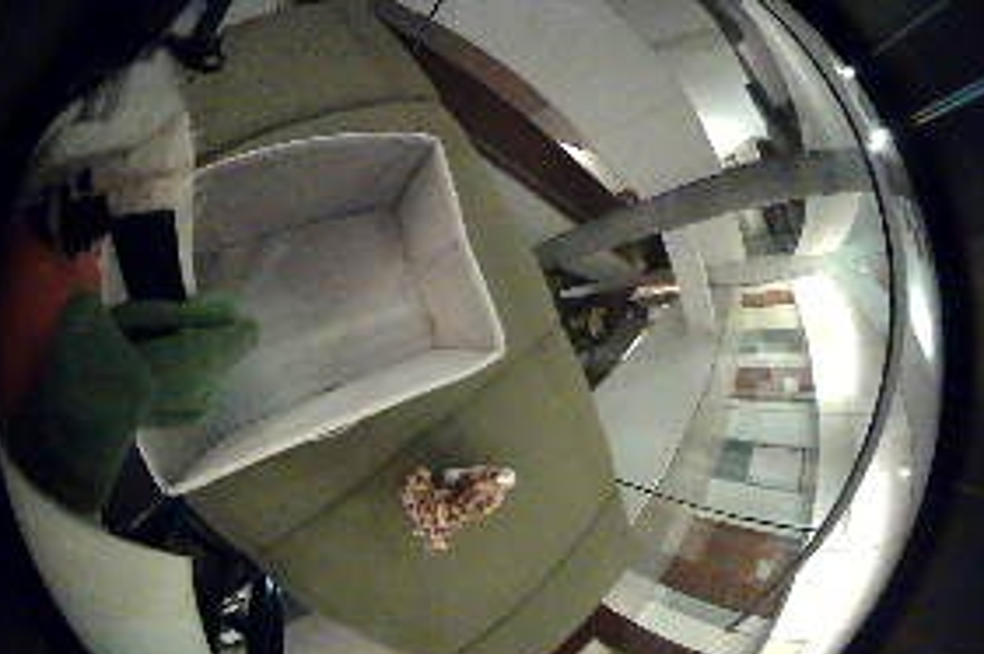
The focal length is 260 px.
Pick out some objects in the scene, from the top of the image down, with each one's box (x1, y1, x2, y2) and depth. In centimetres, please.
white fabric storage bin: [140, 133, 504, 493], 33.1 cm
giraffe plush toy: [399, 465, 515, 553], 33.0 cm

